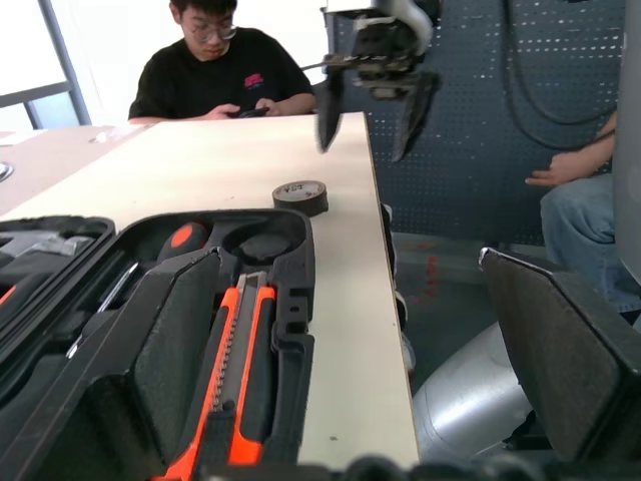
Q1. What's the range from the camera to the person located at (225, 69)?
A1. It's roughly 113.4 centimetres from the lens.

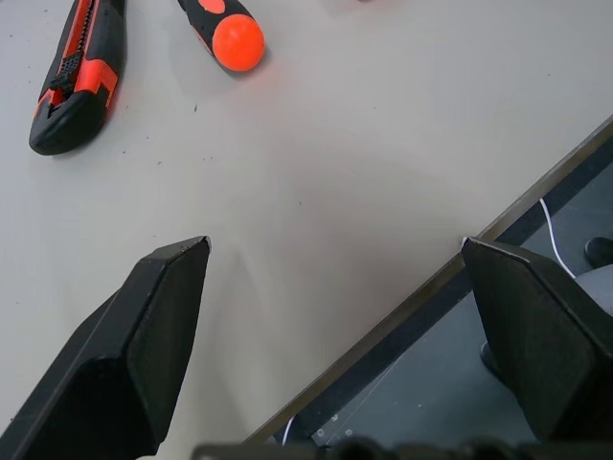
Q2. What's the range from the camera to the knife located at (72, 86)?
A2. It's roughly 16.7 centimetres from the lens.

